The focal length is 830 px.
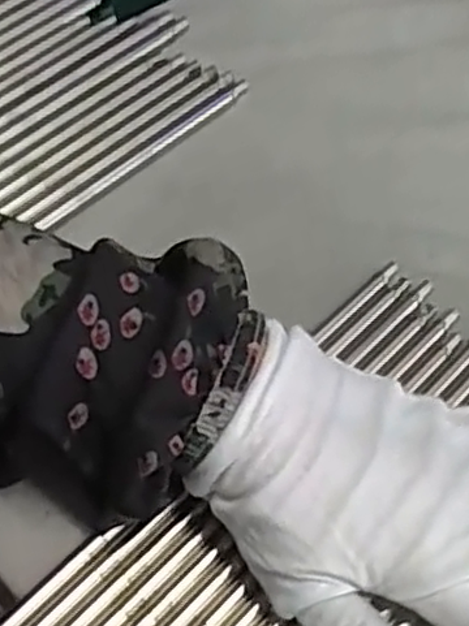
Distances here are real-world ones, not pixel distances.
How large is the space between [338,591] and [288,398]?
0.201 feet

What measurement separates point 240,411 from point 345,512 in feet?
0.15

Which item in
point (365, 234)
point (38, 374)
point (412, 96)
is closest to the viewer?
point (38, 374)

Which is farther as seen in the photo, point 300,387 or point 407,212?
point 407,212

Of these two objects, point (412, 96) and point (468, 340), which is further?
point (412, 96)

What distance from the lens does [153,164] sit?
390 mm

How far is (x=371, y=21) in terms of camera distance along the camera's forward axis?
0.45 meters

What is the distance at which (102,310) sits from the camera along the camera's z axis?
249mm

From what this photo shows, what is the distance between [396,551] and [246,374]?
0.07 m

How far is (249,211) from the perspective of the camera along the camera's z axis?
14.77 inches

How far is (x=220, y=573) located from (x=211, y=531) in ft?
0.05

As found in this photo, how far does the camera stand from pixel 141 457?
0.24 metres

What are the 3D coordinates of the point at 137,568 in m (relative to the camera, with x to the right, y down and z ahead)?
(-0.033, 0.086, 0.271)

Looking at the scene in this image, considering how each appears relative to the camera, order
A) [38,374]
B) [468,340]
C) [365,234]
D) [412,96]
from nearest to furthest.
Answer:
[38,374] → [468,340] → [365,234] → [412,96]

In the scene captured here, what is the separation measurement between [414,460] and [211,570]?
3.04 inches

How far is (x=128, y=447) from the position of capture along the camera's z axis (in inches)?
9.42

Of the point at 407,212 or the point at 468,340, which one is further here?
the point at 407,212

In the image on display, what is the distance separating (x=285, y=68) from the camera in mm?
437

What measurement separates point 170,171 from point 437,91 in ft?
0.46

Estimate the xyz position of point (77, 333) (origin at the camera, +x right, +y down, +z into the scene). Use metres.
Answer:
(-0.046, 0.007, 0.245)

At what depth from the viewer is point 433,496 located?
0.859ft

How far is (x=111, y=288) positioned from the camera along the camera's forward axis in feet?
0.83

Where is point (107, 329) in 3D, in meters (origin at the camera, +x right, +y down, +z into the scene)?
(-0.038, 0.006, 0.249)
